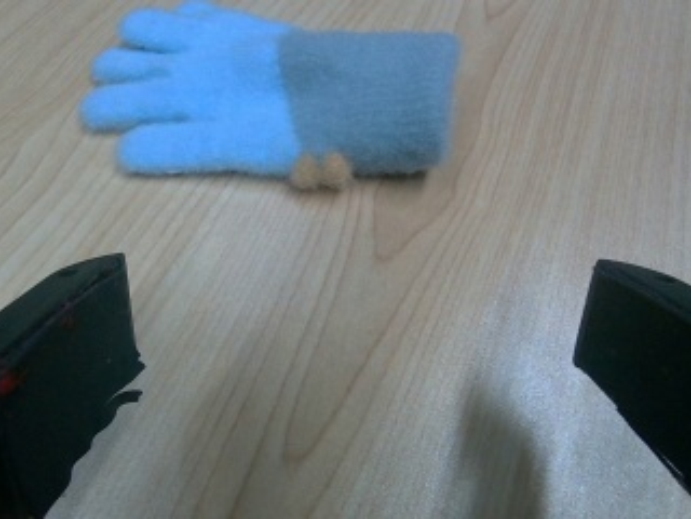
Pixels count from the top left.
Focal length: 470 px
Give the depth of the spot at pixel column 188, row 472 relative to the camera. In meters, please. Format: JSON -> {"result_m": 0.103}
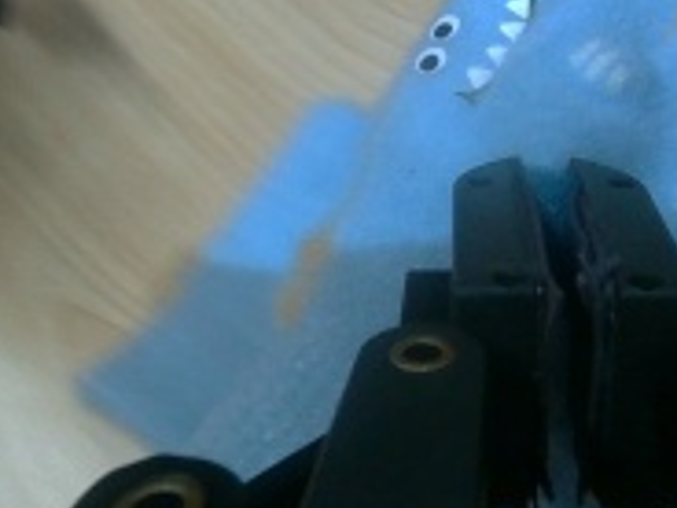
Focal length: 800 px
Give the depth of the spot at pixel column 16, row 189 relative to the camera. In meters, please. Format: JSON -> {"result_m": 0.246}
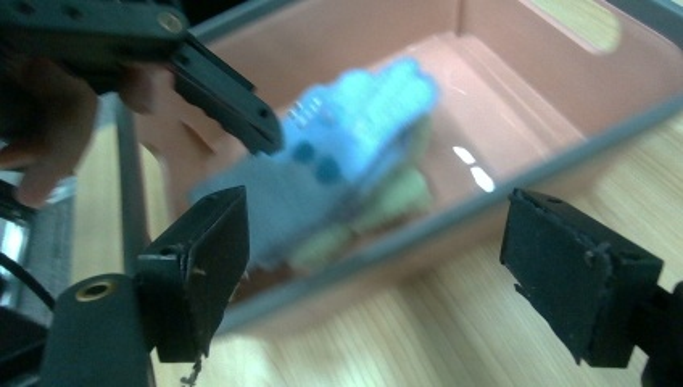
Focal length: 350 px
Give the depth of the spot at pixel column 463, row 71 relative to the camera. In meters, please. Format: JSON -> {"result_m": 0.272}
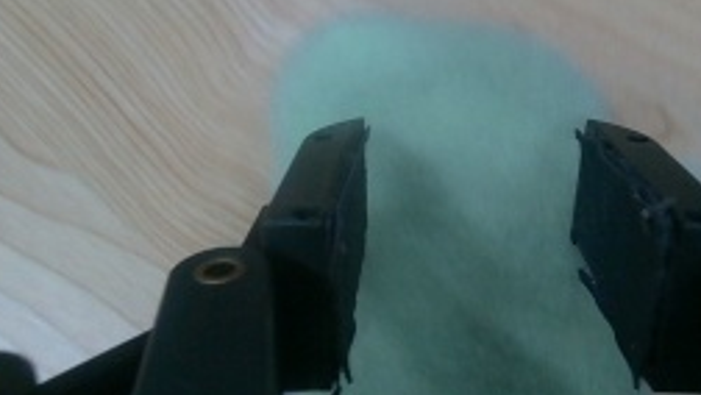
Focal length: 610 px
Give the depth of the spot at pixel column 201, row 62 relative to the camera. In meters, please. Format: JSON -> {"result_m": 0.153}
